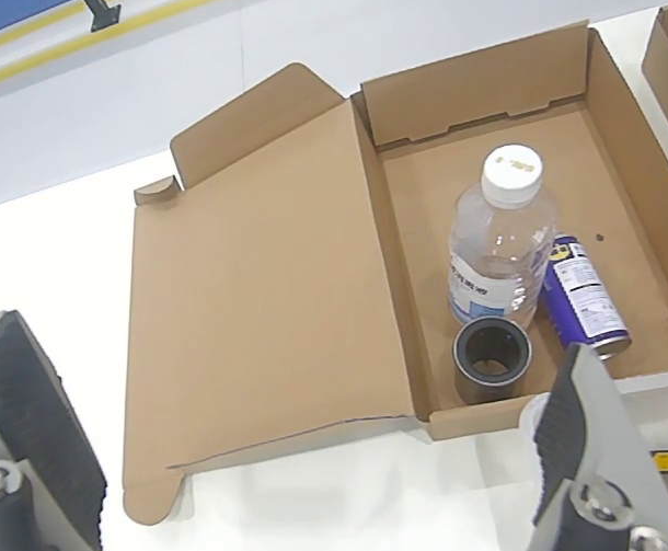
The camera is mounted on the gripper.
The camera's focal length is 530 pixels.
Which one is closer up, the can located at x=585, y=295 or the spot at pixel x=386, y=58?

can located at x=585, y=295

What is the distance between the camera and the black sleeve located at x=488, y=364? In centimeters, please.

38

Which is closest to the camera between the table located at x=27, y=286 and the bottle located at x=502, y=244?

bottle

Depth order question: does the spot at pixel x=526, y=354 come after the spot at pixel x=429, y=229 going away from the camera?

No.

the depth at the spot at pixel x=471, y=535? In centimeters, please.

37

Work out how far the spot at pixel x=284, y=316 is from the camera's viewpoint. In centimeters, please.

43

